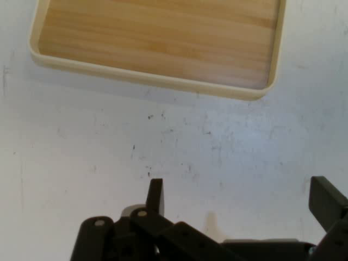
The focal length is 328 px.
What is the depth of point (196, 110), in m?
0.39
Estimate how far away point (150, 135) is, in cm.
38.1
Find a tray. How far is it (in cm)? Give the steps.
Pixel: (158, 38)
Opposite edges: (31, 50), (279, 50)
Size in pixels = 279 - 31 = 248 px
Actual size ~ 28.9 cm
Distance from the camera = focal length * actual size / size in pixels = 328 * 28.9 / 248 = 38.2 cm
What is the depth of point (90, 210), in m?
0.37
